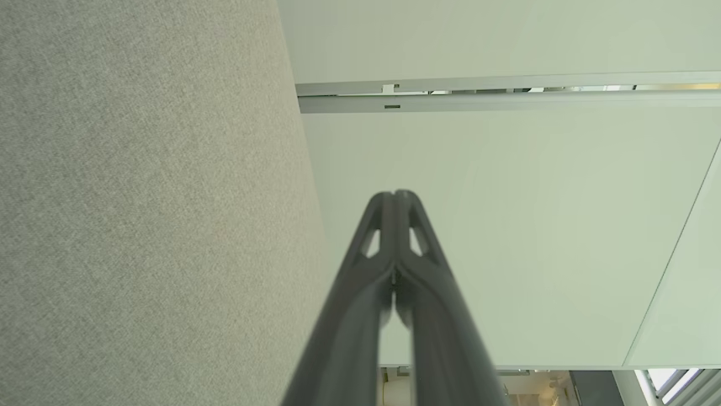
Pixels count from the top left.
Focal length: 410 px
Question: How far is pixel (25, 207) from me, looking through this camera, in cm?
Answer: 18.5 centimetres.

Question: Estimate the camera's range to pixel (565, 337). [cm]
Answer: 132.3 centimetres.

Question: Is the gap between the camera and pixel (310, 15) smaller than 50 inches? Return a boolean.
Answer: True

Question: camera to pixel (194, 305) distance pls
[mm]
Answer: 312 millimetres.

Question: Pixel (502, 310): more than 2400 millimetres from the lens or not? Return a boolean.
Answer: False

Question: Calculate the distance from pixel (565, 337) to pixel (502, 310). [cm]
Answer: 25.6 centimetres.

